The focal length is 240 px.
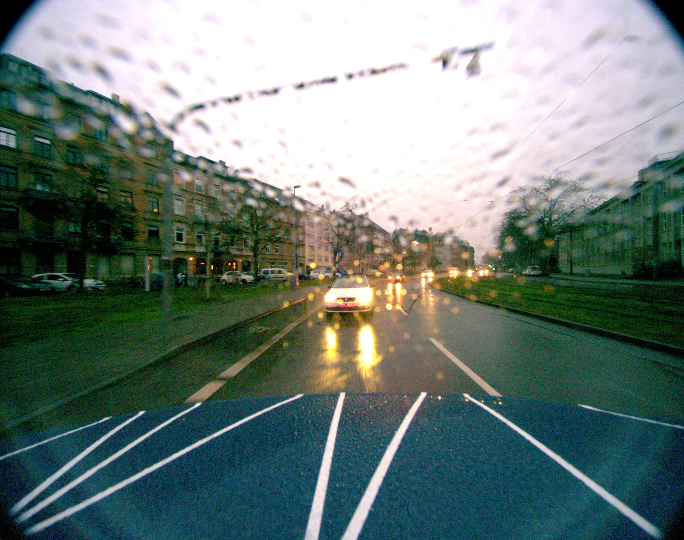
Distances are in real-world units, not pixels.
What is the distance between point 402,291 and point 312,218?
4106 cm

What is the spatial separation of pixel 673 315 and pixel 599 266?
52.7m

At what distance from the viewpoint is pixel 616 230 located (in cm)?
3922

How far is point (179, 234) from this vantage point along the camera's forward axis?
116 feet

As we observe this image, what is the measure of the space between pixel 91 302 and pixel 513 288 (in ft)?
85.5

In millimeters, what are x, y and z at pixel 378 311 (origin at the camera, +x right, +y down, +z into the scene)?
(1479, 1629, 10141)

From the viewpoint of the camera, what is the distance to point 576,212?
40.3 m

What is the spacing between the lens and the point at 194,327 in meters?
7.17

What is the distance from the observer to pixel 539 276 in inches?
1607

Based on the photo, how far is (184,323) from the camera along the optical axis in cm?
790

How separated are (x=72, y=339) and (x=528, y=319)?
40.7 feet

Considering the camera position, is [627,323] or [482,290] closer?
[627,323]

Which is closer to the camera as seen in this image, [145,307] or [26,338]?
[26,338]

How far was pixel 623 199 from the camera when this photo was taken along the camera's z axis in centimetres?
3576

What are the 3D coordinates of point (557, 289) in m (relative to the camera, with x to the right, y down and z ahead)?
(14.41, 1.16, 16.17)

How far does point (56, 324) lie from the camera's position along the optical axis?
24.5 feet

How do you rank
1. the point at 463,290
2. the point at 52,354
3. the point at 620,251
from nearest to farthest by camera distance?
the point at 52,354, the point at 463,290, the point at 620,251

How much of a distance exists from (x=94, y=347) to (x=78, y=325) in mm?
3301

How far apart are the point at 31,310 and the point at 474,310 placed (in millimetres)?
18020

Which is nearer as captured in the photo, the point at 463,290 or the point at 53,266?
the point at 463,290

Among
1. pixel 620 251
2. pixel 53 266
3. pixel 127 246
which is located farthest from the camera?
pixel 620 251

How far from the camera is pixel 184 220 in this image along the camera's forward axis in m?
32.3

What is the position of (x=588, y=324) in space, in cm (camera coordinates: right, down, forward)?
(655, 139, 643)
